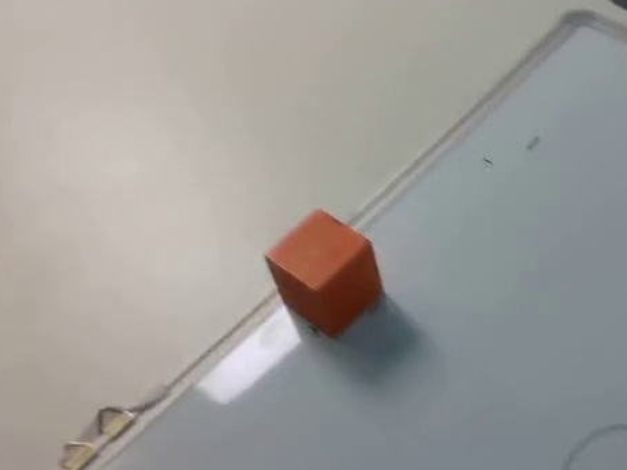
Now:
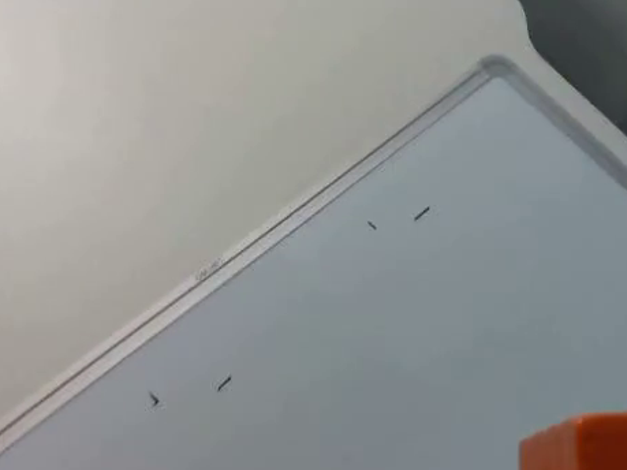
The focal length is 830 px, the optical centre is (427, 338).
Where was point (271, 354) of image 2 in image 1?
[408, 277]
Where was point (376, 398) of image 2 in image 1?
[514, 296]
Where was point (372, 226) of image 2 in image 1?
[488, 162]
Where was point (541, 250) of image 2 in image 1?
out of view
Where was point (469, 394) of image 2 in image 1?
[608, 277]
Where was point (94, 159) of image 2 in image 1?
[238, 165]
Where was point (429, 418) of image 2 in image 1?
[571, 304]
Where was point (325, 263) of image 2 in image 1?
[446, 198]
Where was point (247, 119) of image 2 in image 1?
[361, 110]
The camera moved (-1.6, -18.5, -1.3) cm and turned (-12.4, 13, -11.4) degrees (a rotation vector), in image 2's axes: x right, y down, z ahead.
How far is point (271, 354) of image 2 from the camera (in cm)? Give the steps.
Same point in image 1: (408, 277)
Lens distortion: small
With the camera's turn undone = (408, 277) rotated by (12.4, -13, 11.4) degrees = (243, 64)
Disparity in y = 64 - 354 = -290 px
Pixels from centre = 64 - 338 = -274 px
Depth = (focal length × move down - pixels from centre × move ahead) / disparity = (830 × (-18.5) - (-274) × (-1.3)) / (-290) = (-15355 - 356.2) / (-290) = -15711.2 / (-290) = 54.2 cm
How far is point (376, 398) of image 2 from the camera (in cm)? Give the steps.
Same point in image 1: (514, 296)
Lens distortion: small
With the camera's turn undone = (514, 296) rotated by (12.4, -13, 11.4) degrees = (350, 111)
Disparity in y = 111 - 398 = -287 px
Pixels from centre = 111 - 338 = -227 px
Depth = (focal length × move down - pixels from centre × move ahead) / disparity = (830 × (-18.5) - (-227) × (-1.3)) / (-287) = (-15355 - 295.1) / (-287) = -15650.1 / (-287) = 54.5 cm
